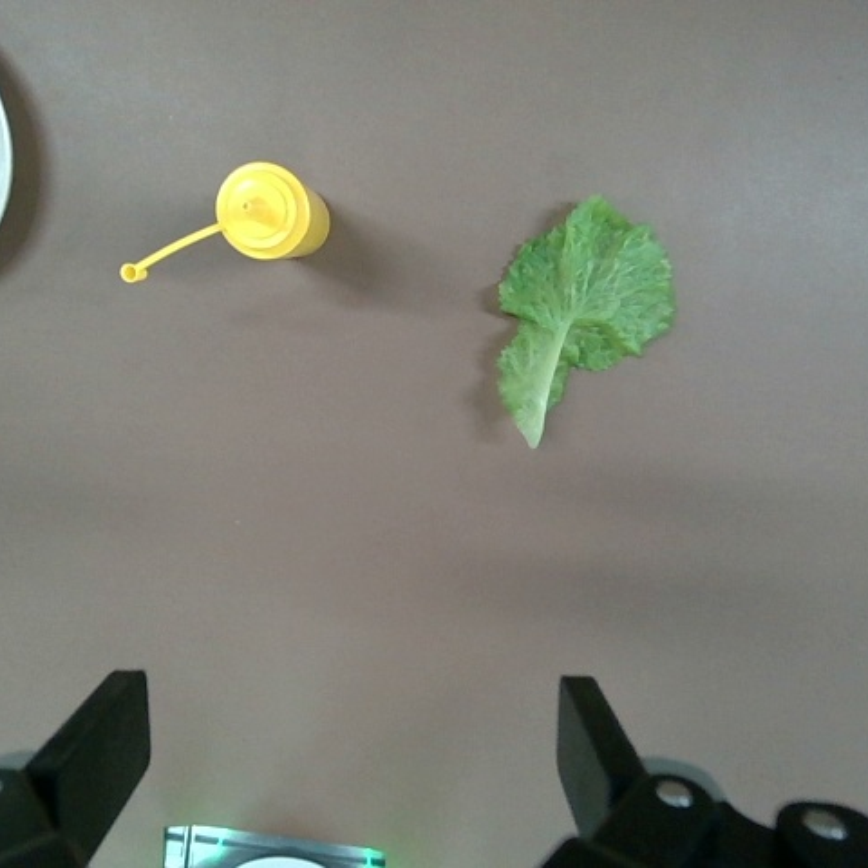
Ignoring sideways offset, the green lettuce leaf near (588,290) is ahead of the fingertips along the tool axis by 34 cm.
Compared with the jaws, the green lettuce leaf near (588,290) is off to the right.
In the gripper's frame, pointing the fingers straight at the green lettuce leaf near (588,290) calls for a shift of 14 cm right and 12 cm up.
